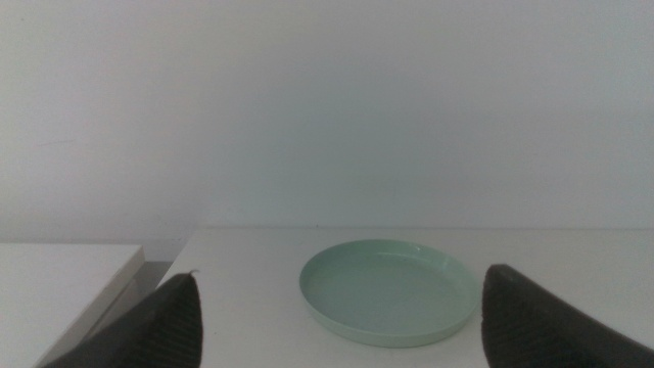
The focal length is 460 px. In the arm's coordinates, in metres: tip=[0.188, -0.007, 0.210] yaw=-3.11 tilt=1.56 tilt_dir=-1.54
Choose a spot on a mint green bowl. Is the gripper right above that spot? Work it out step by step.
Mint green bowl: pixel (391, 292)
Going straight down, the gripper lands: below the image
Offset right in the image: about 0.073 m
Offset up in the image: about 0.323 m
Image right, in the arm's axes = (cos(yaw), sin(yaw)) = (cos(-3.11), sin(-3.11)) = (-1.000, -0.032)
Image up, in the arm's axes = (-sin(yaw), cos(yaw)) = (0.032, -1.000)
Move = offset right * image right + offset up * image up = 0.073 * (-1.000, -0.032) + 0.323 * (0.032, -1.000) = (-0.063, -0.325) m
Goal = tip + move = (0.188, -0.007) + (-0.063, -0.325) = (0.125, -0.332) m
Length of the move = sqrt((-0.063)^2 + (-0.325)^2) = 0.331 m
Lined up (within 0.02 m)? 0.331 >= 0.02, so no
